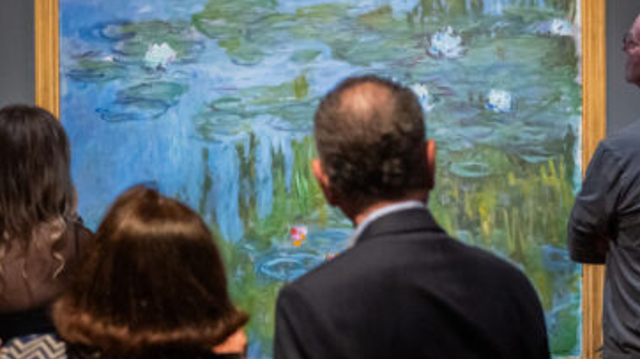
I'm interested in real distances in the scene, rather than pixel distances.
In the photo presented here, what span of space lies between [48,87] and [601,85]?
1.98m

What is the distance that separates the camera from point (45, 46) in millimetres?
3749

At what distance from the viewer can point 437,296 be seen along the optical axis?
180 cm

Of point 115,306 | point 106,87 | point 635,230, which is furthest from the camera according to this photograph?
point 106,87

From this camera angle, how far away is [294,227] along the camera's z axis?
12.7 ft

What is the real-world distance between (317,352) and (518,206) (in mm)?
2320

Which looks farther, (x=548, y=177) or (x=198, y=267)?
(x=548, y=177)

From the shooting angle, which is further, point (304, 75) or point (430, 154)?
point (304, 75)

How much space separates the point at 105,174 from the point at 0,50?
0.57 m

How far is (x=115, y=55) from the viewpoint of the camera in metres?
3.78

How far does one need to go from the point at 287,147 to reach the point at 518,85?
0.87 meters

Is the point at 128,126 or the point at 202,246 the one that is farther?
the point at 128,126

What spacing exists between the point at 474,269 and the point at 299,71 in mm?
2107

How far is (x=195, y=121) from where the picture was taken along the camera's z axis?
383 cm

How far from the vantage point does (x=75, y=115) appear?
3.77 meters

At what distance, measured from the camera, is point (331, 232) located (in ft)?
12.8

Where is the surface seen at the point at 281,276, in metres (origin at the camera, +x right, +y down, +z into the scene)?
(-0.14, 0.35, 3.88)

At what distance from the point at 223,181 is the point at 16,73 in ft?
2.68

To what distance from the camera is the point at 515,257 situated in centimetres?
395

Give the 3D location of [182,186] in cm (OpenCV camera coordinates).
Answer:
(-48, 2, 384)

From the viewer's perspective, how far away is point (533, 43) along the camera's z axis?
12.9 ft

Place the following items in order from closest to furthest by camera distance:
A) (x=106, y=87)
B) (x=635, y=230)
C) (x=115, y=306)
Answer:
(x=115, y=306), (x=635, y=230), (x=106, y=87)

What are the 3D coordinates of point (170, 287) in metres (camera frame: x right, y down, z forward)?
(-0.25, 0.18, 1.84)
